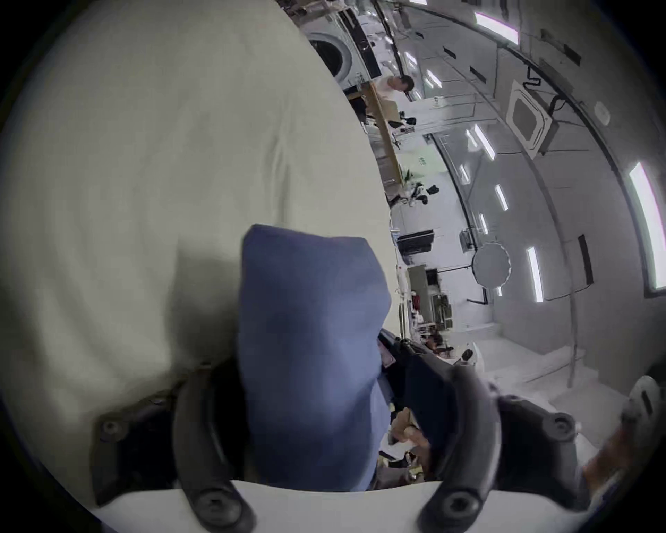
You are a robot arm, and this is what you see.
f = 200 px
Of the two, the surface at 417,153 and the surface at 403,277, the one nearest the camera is the surface at 403,277.
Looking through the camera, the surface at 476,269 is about 9.5 feet away.
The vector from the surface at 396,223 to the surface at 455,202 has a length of 11.5 feet.
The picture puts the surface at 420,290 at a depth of 11.8 feet.
